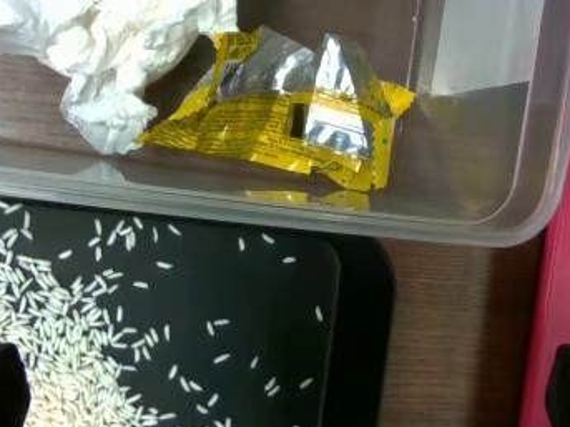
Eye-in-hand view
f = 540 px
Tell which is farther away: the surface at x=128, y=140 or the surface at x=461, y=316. surface at x=461, y=316
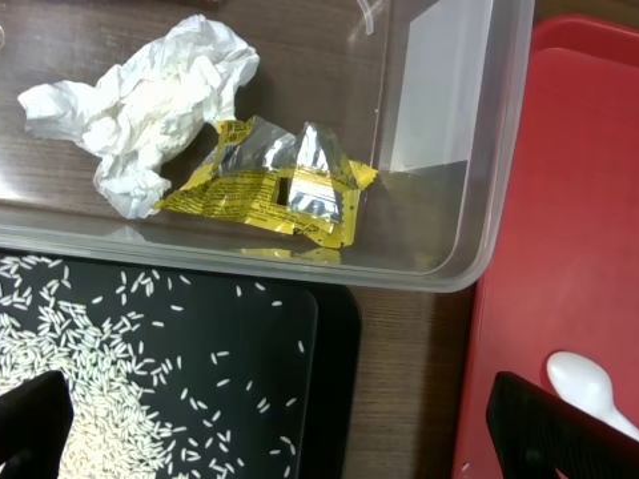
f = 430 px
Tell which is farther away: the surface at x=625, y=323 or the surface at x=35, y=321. surface at x=625, y=323
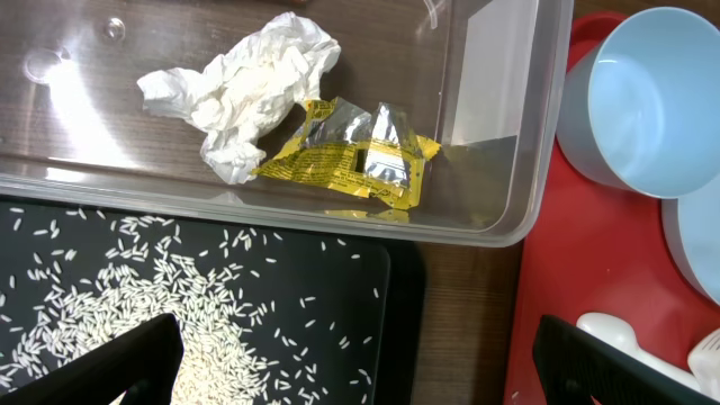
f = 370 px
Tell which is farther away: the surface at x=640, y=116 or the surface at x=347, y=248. surface at x=640, y=116
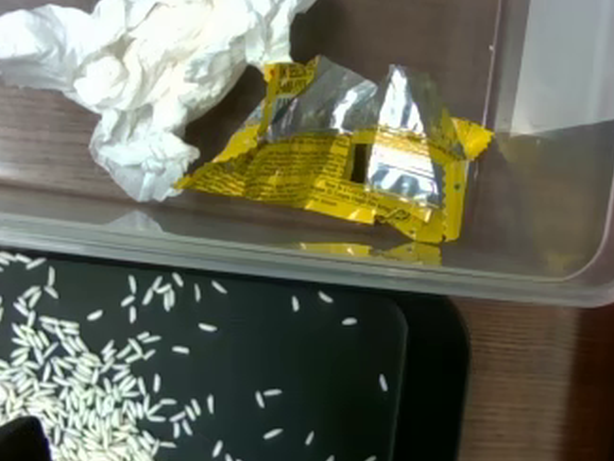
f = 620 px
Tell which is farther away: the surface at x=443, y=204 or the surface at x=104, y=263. surface at x=104, y=263
